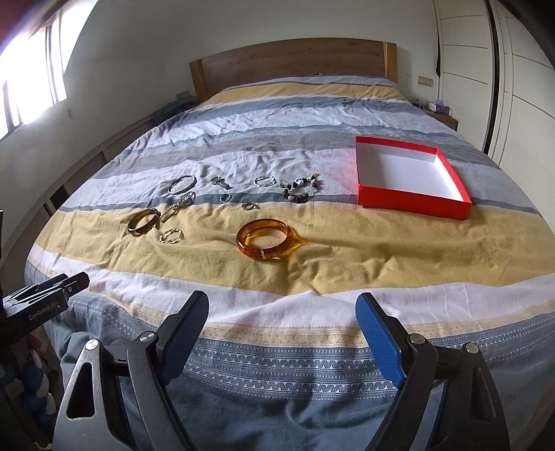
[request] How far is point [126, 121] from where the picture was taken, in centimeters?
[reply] Its depth is about 130.9 cm.
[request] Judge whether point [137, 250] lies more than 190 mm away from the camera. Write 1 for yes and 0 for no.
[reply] 1
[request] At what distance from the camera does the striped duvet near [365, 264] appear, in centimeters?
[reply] The striped duvet near [365, 264] sits about 24.6 cm away.
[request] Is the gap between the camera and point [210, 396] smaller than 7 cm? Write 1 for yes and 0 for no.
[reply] 0
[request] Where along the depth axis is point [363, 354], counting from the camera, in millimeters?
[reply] Maybe 158 mm.
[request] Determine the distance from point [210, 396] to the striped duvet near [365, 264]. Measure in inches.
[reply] My estimate is 8.9 in.
